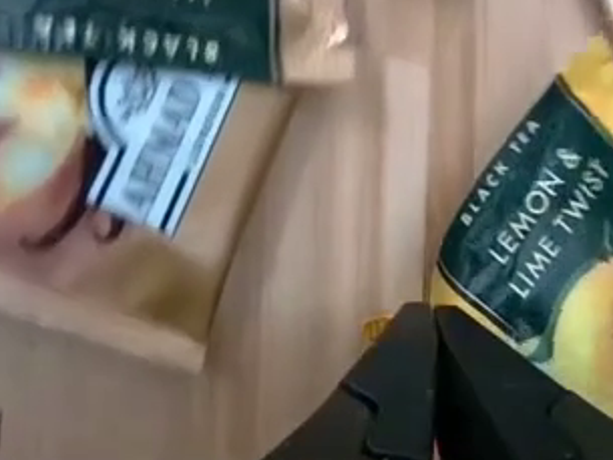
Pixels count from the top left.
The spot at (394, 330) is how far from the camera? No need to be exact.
The spot at (394, 330) sits about 9 cm away.

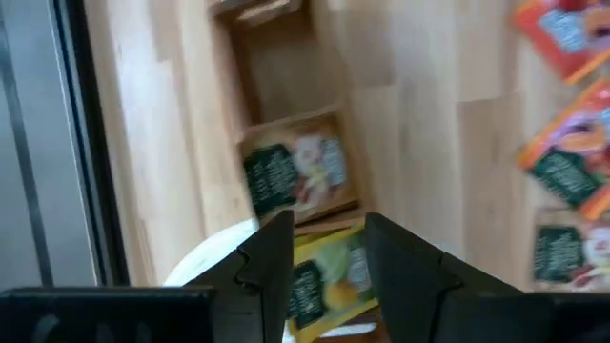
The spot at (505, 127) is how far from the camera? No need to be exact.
The spot at (505, 127) sits about 22 cm away.

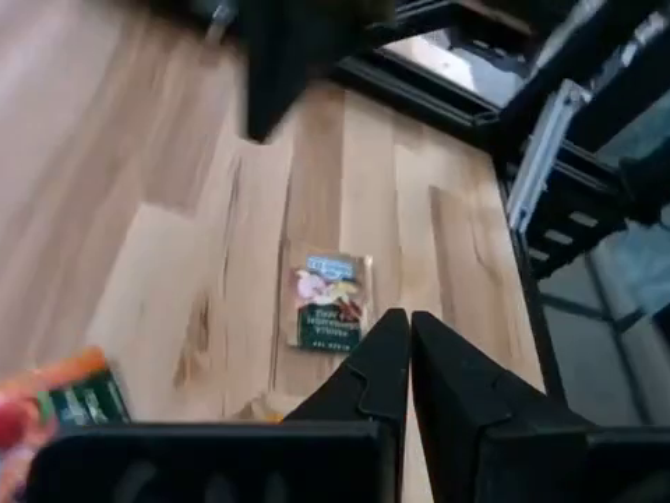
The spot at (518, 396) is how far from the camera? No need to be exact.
The spot at (518, 396) sits about 6 cm away.

